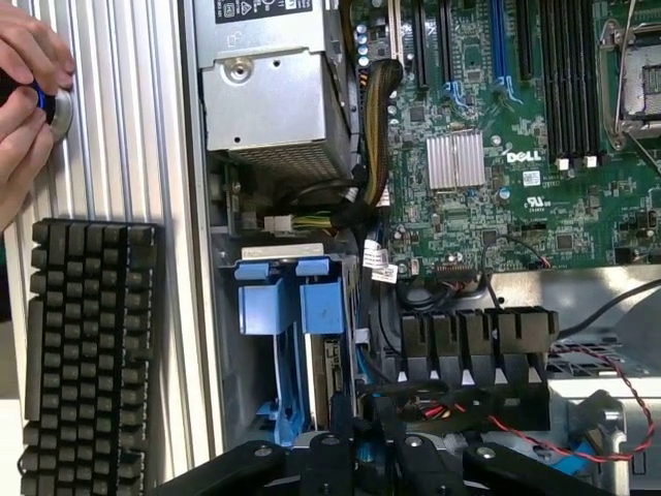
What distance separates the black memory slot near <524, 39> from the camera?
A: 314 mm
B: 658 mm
A
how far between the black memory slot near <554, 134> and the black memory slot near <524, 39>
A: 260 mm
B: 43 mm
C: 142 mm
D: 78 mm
D
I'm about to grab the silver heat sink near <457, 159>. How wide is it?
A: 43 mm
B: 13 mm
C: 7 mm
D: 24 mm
A
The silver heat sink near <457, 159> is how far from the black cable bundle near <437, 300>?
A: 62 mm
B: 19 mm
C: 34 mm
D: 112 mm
D
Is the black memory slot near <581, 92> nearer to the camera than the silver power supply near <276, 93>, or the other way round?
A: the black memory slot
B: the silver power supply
B
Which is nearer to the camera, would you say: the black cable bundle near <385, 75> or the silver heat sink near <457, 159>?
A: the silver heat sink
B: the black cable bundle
B
